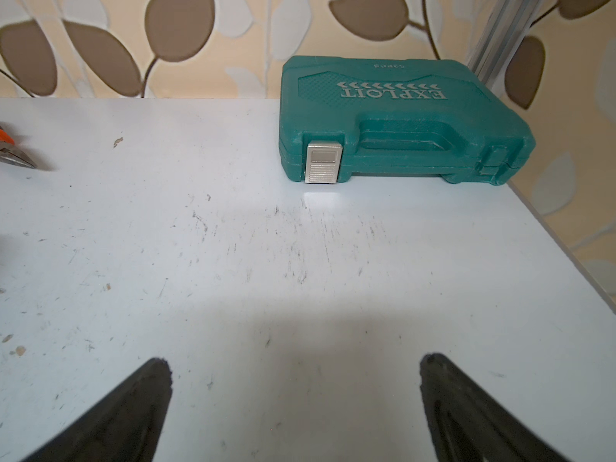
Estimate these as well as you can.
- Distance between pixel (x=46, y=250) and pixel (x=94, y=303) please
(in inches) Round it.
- The direct distance between pixel (x=46, y=250) and pixel (x=94, y=303) works out to 3 in.
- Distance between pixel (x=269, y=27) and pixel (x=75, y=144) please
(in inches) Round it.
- The direct distance between pixel (x=269, y=27) and pixel (x=75, y=144) works out to 11 in.
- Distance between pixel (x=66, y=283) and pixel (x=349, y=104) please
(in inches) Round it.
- The direct distance between pixel (x=66, y=283) and pixel (x=349, y=104) works out to 11 in.
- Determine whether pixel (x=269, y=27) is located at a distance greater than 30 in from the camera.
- No.
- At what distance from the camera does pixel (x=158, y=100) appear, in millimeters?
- The estimated depth of pixel (x=158, y=100) from the camera is 364 mm.
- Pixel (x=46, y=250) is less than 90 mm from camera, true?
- No.
